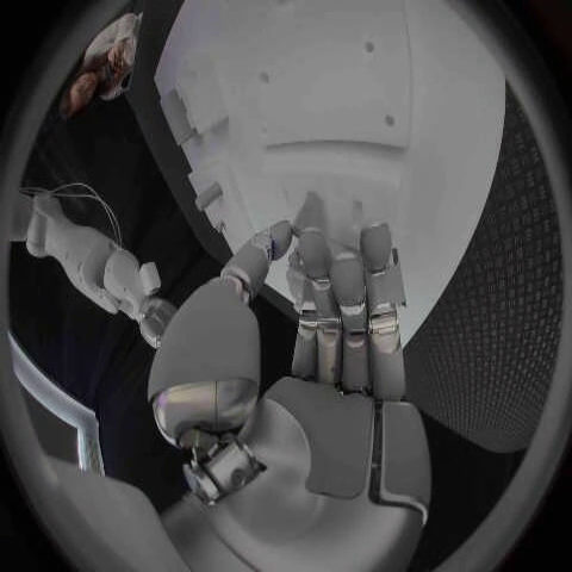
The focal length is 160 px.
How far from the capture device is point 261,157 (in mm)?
135

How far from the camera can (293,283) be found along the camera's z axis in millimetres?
221

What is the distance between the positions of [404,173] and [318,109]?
5.8 centimetres

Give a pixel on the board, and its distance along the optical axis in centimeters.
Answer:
[346, 132], 7.4 centimeters

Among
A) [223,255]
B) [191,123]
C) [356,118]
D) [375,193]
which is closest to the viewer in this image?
[356,118]

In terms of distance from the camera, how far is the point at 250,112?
10.7 cm

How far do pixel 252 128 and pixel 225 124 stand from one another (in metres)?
0.041

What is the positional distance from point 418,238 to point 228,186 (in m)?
0.202

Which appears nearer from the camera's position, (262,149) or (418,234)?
(418,234)

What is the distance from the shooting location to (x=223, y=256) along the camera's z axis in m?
0.477

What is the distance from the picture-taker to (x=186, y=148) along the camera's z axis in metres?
0.209

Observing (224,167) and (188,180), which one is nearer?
(224,167)

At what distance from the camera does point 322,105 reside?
71mm

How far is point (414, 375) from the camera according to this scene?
0.184m

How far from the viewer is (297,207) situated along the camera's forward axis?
14.2cm

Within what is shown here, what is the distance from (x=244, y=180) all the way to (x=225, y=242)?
0.751 feet

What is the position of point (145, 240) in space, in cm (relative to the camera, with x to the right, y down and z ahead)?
(-82.8, -21.8, 72.4)

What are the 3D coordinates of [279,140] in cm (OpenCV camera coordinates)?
(-0.7, -8.8, 10.4)
